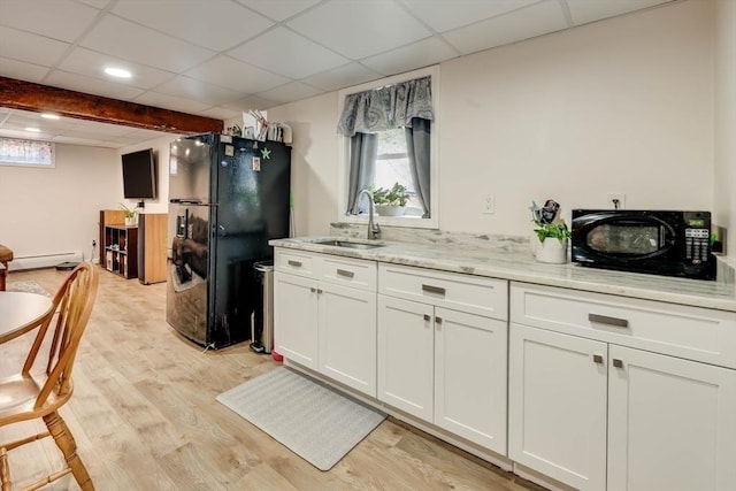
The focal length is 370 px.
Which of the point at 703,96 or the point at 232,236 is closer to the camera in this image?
the point at 703,96

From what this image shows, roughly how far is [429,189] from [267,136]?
1650 millimetres

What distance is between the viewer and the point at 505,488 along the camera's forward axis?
1588 mm

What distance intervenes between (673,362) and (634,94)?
53.4 inches

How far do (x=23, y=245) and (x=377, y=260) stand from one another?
281 inches

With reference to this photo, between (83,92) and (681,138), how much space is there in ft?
14.5

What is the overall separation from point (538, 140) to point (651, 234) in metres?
0.86

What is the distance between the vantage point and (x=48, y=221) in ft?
21.0

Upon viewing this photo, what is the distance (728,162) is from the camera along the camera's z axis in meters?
1.45

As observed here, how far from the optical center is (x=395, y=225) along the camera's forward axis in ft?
9.17

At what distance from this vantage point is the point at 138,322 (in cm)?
366

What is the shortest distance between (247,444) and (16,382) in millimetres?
994

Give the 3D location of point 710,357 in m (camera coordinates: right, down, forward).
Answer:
(1.09, 0.36, 1.18)

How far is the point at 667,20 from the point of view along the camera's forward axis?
1.79 meters

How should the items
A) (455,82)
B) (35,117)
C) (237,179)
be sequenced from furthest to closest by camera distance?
(35,117) > (237,179) > (455,82)

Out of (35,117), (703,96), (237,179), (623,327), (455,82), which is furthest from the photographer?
(35,117)

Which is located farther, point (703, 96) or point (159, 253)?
point (159, 253)

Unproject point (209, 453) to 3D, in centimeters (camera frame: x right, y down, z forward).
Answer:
(-76, 101, 178)

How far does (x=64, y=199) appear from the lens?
21.5ft

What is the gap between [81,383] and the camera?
242 cm

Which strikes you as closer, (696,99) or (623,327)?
(623,327)

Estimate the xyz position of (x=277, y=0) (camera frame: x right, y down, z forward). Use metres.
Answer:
(-0.45, -1.22, 1.83)

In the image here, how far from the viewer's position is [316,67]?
266 cm
